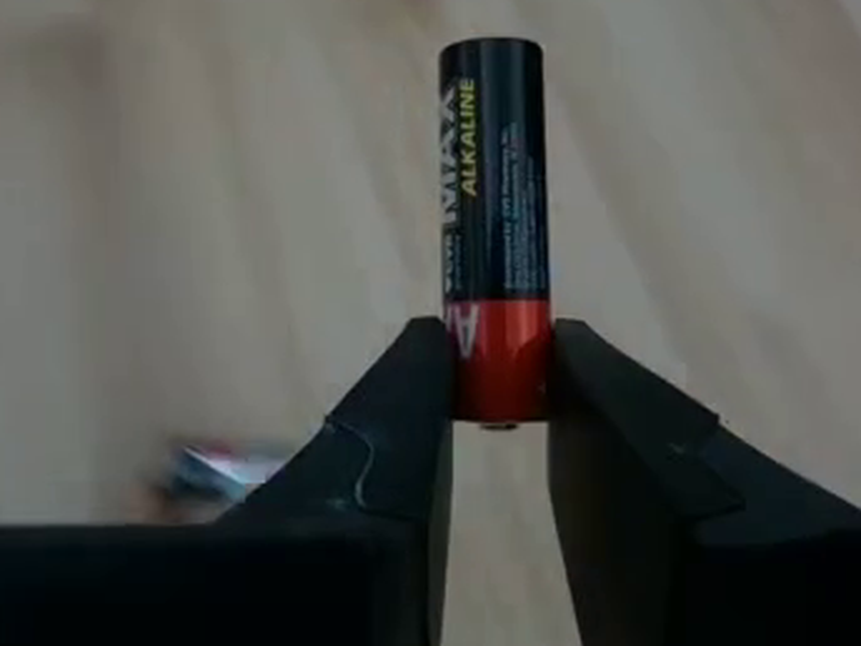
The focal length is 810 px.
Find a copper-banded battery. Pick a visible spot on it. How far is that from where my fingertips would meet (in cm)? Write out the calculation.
Where the fingertips would meet: pixel (492, 355), depth ≈ 10.9 cm
Copper-banded battery: pixel (491, 66), depth ≈ 10.4 cm
Ahead = object depth − fingertip depth = 10.4 − 10.9 = -0.5 cm
Right of the fingertips ≈ -0.1 cm
Down from the fingertips ≈ -3.8 cm
Distance = √(ahead² + right² + down²) = √((-0.5)² + (-0.1)² + (-3.8)²) = 3.8 cm
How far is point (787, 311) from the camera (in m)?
0.204
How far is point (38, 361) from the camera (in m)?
0.199
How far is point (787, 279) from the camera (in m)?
0.207
